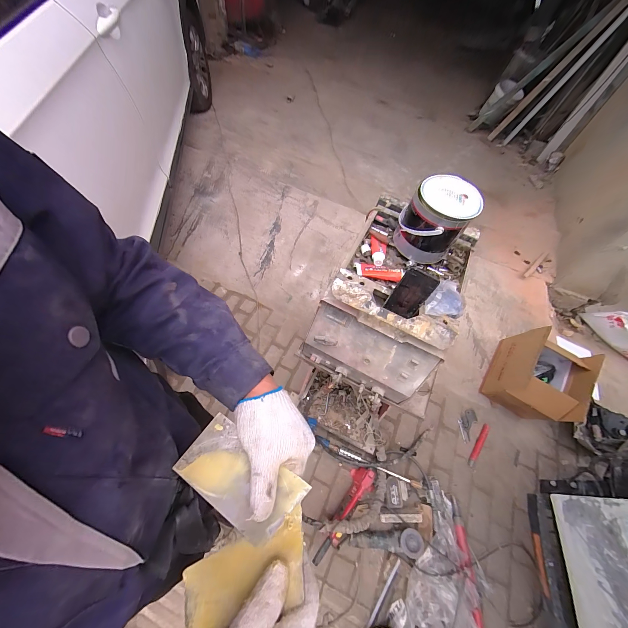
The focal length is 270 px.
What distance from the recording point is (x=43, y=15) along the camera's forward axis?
97.1 cm

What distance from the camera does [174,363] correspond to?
0.343 meters

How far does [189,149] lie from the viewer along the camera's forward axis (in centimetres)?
216.7

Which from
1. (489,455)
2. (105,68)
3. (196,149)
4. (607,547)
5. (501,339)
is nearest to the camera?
(607,547)

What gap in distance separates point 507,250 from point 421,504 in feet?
5.181

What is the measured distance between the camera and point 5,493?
0.150 m

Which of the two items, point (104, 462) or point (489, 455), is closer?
point (104, 462)

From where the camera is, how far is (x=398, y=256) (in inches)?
30.69

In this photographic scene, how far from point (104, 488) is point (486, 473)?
5.282ft

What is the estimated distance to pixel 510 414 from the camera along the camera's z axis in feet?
4.798

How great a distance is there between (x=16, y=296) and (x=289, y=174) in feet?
7.300

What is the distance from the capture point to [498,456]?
1.355m

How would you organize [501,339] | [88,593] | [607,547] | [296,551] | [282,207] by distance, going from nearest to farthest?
[88,593] < [296,551] < [607,547] < [501,339] < [282,207]

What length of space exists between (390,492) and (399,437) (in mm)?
265

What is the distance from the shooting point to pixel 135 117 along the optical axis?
1.258m

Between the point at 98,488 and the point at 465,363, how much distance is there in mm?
1701

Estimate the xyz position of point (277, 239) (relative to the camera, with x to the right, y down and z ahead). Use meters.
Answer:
(-0.250, -0.503, 1.839)

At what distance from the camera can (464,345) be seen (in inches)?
62.20

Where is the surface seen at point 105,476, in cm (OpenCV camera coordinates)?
(-15.8, 12.3, 20.6)

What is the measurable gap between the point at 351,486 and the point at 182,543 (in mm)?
1024

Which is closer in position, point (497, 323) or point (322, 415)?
point (322, 415)

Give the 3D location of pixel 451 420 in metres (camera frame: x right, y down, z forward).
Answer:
(0.722, 0.560, 1.430)

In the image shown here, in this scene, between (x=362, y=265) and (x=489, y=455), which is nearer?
(x=362, y=265)
